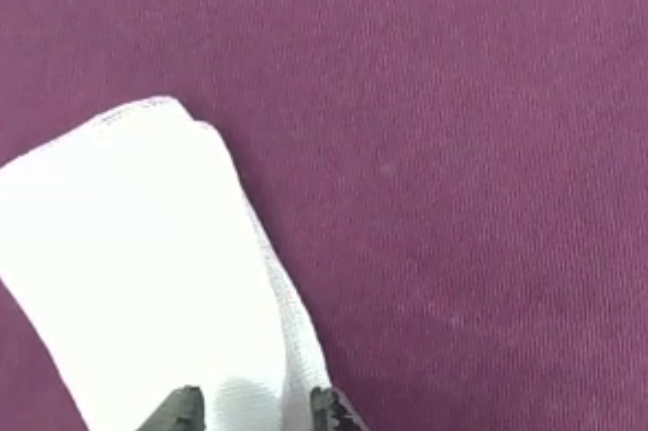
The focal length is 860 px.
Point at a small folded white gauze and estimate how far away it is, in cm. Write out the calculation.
Location: (150, 275)
Edge pixels: (57, 371), (268, 241)
Span in pixels = sqrt((268 - 57)^2 + (371 - 241)^2) = 248 px
True span ≈ 4.9 cm
Distance from the camera = focal length * true span / span in pixels = 860 * 4.9 / 248 = 17.0 cm
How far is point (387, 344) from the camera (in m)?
0.159
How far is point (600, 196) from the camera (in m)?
0.150
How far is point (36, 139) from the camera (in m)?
0.171
